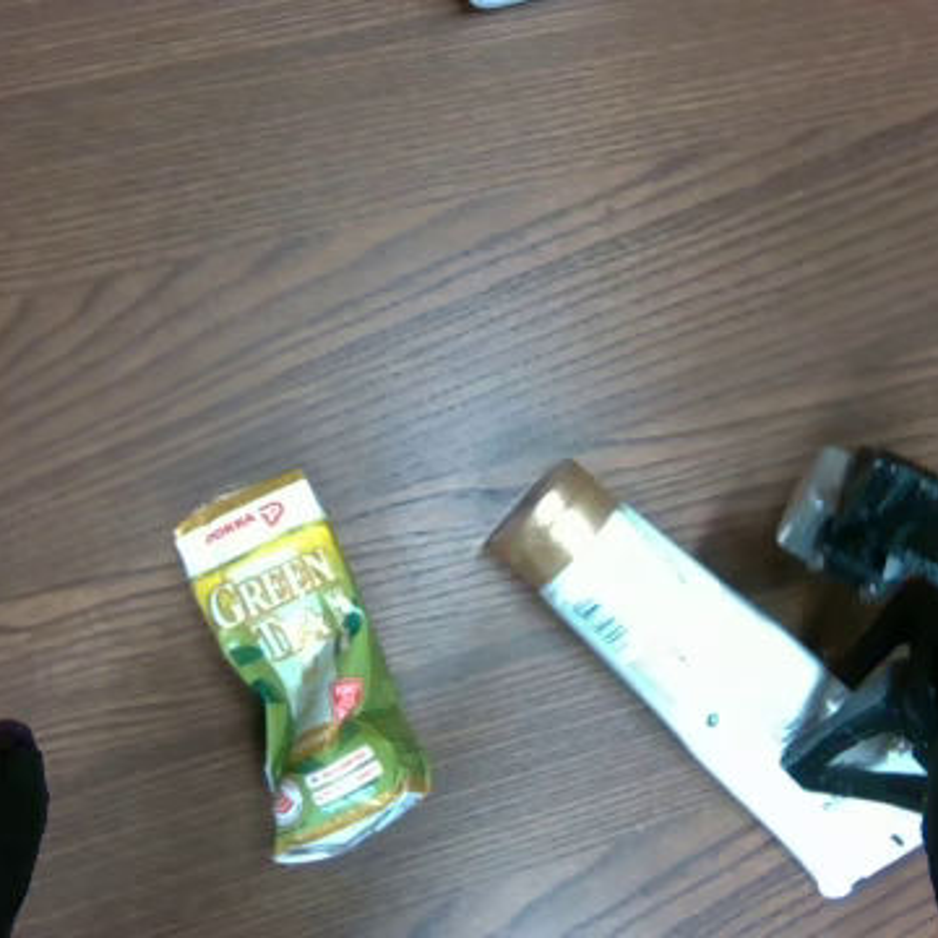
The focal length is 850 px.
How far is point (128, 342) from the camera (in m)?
0.351
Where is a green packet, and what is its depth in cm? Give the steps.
Position in the image: (269, 574)
Edges: (251, 488), (360, 839)
Size in pixels = √((360 - 251)² + (839 - 488)²) = 368 px
Physical size ≈ 12.7 cm
Depth = focal length × physical size / size in pixels = 850 × 12.7 / 368 = 29.3 cm
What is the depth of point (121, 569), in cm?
33.8
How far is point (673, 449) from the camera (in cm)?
37.5
